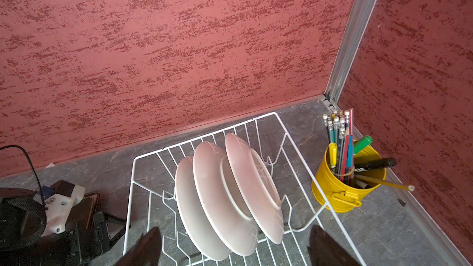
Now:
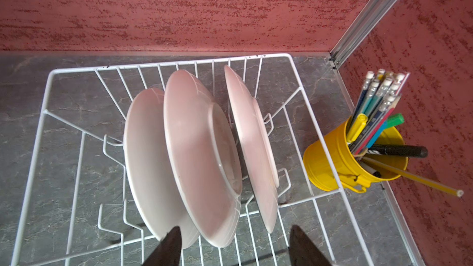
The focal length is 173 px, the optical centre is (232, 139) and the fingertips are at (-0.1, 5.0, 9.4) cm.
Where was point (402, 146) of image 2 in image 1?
[378, 160]
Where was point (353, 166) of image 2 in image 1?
[338, 184]
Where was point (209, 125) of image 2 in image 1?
[221, 172]
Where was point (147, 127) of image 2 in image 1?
[187, 180]
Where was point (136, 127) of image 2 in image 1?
[181, 180]
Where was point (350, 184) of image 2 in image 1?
[347, 200]
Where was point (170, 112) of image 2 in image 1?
[197, 169]
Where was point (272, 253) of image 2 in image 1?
out of view
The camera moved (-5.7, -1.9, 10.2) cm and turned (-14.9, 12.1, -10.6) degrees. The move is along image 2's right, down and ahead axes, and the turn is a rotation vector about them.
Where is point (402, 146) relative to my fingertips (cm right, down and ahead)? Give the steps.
Match in image 1: (378, 160)
Lens distortion: small
Without the rotation = (378, 160) rotated by (14.9, -12.1, 10.6) degrees = (321, 135)
Disparity in x = 321 − 402 = -81 px
Pixels from centre = 321 − 232 = 89 px
Depth = (focal length × move right − pixels from centre × move ahead) ÷ disparity = (173 × (-5.7) − 89 × 10.2) ÷ (-81) = (-986.1 − 907.8) ÷ (-81) = -1893.9 ÷ (-81) = 23.4 cm
Right of the camera = (x − centre x) × depth ÷ focal length = (402 − 232) × 23.4 ÷ 173 = 23.0 cm
Down from the camera = (y − centre y) × depth ÷ focal length = (146 − 139) × 23.4 ÷ 173 = 0.9 cm
Offset = (right, down, depth) − fingertips = (23.0, 0.9, 23.4) − (-0.1, 5.0, 9.4) = (23.1, -4.1, 14.0) cm
Between the fingers? no
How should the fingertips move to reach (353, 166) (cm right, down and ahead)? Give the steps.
Match in image 1: (338, 184)
Lens distortion: small
Without the rotation = (338, 184) rotated by (14.9, -12.1, 10.6) degrees = (285, 149)
Disparity in x = 285 − 353 = -68 px
Pixels from centre = 285 − 232 = 53 px
Depth = (focal length × move right − pixels from centre × move ahead) ÷ disparity = (173 × (-5.7) − 53 × 10.2) ÷ (-68) = (-986.1 − 540.6) ÷ (-68) = -1526.7 ÷ (-68) = 22.5 cm
Right of the camera = (x − centre x) × depth ÷ focal length = (353 − 232) × 22.5 ÷ 173 = 15.7 cm
Down from the camera = (y − centre y) × depth ÷ focal length = (166 − 139) × 22.5 ÷ 173 = 3.5 cm
Offset = (right, down, depth) − fingertips = (15.7, 3.5, 22.5) − (-0.1, 5.0, 9.4) = (15.8, -1.5, 13.1) cm
Between the fingers? no
